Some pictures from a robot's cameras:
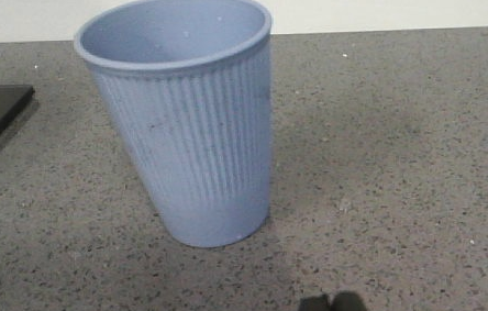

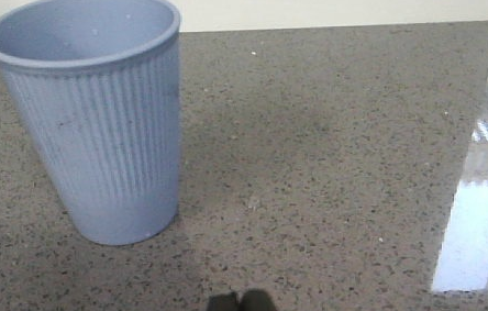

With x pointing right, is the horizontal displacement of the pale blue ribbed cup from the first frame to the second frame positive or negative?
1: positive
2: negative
2

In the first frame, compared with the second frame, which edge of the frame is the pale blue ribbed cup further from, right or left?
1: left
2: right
1

